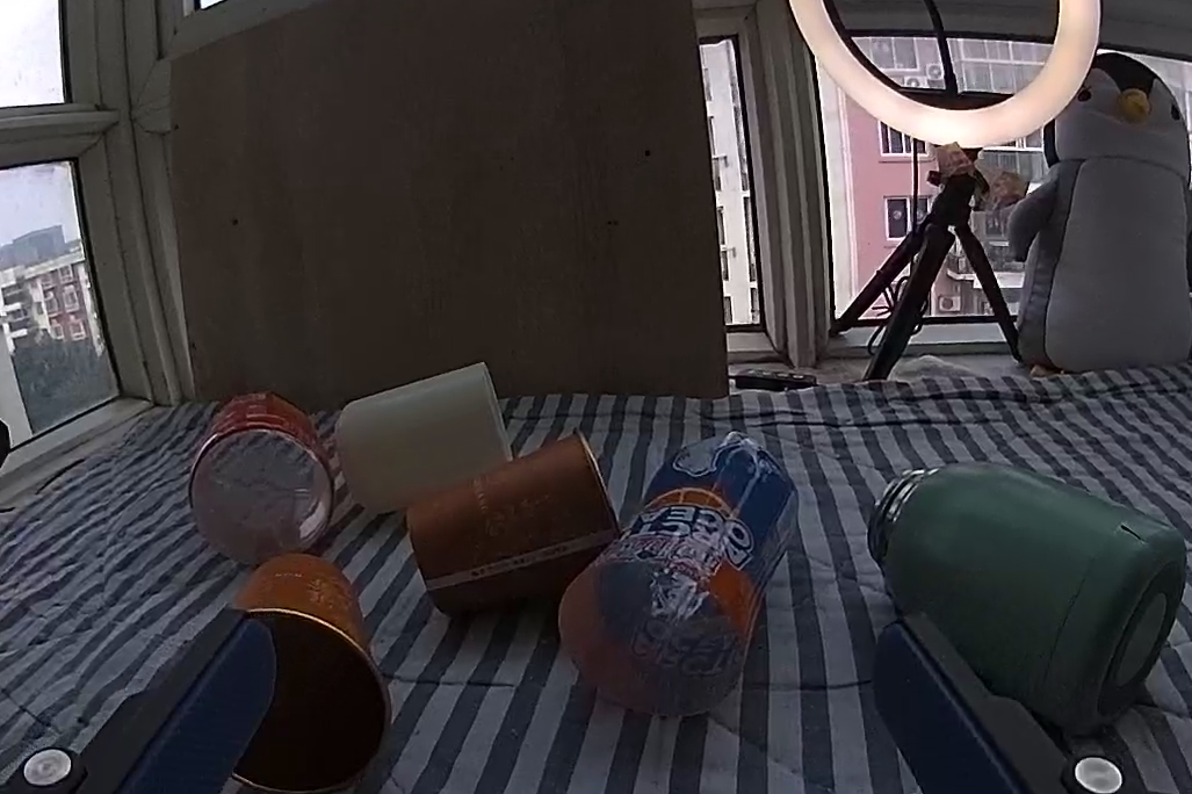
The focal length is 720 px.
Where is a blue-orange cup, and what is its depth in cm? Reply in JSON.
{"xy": [684, 580], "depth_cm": 21.6}
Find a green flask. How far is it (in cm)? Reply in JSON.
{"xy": [1038, 586], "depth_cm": 18.2}
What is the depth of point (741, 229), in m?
0.635
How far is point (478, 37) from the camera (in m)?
0.545
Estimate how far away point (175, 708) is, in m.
0.077
